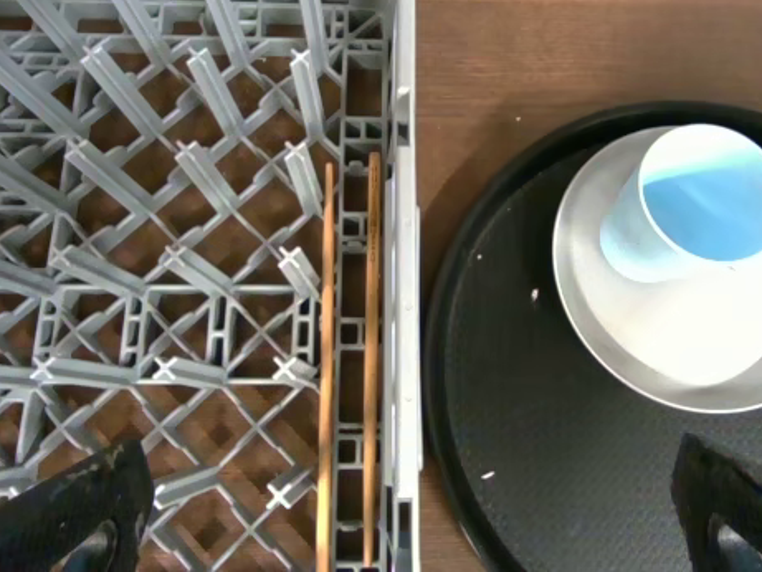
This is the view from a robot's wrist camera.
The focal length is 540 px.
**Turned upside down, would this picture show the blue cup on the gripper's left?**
Yes

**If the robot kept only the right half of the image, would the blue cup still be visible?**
Yes

